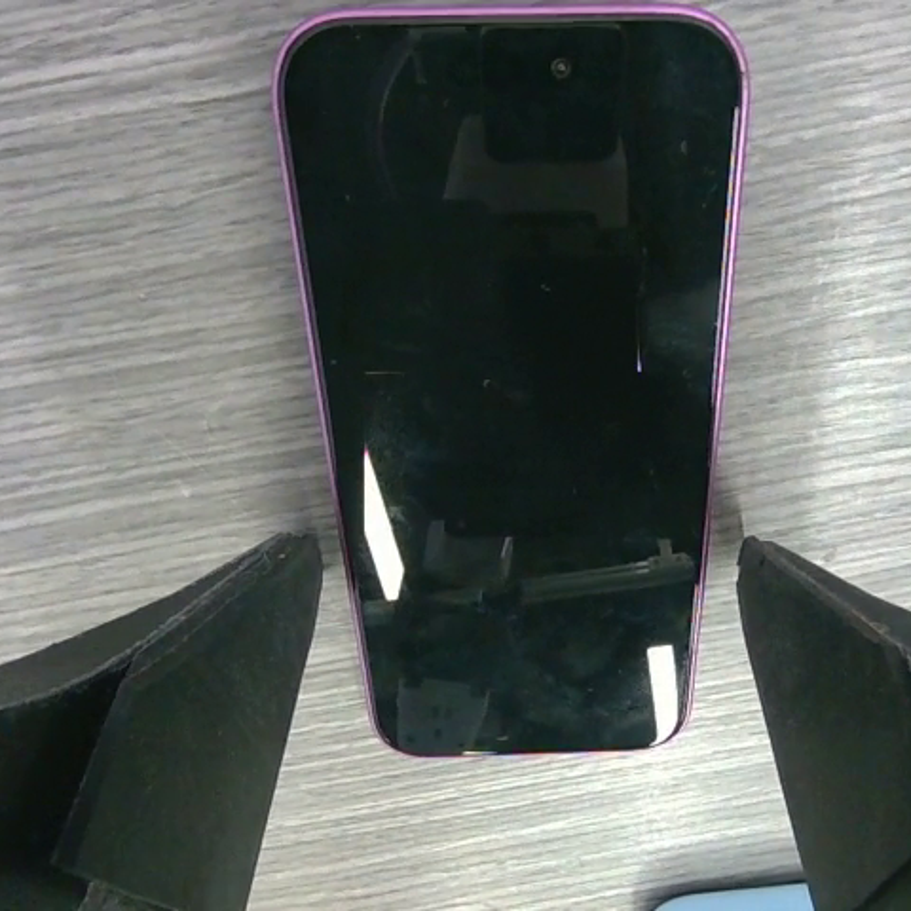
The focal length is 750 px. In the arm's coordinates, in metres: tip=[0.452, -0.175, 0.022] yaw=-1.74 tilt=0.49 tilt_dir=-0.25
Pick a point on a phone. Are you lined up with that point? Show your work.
Phone: pixel (515, 179)
Going straight down, the gripper lands at: (527, 550)
Error right in the picture ≈ -0.002 m
Error up in the picture ≈ 0.071 m
Picture right, in the arm's axes = (cos(yaw), sin(yaw)) = (cos(-1.74), sin(-1.74)) = (-0.168, -0.986)
Picture up, in the arm's axes = (-sin(yaw), cos(yaw)) = (0.986, -0.168)
Move = error right × picture right + error up × picture up = -0.002 × (-0.168, -0.986) + 0.071 × (0.986, -0.168) = (0.070, -0.010) m
Goal = tip + move = (0.452, -0.175) + (0.070, -0.010) = (0.522, -0.185) m
Length of the move = √(0.070² + (-0.010)²) = 0.071 m
Lined up (within 0.02 m)? 0.071 ≥ 0.02, so no
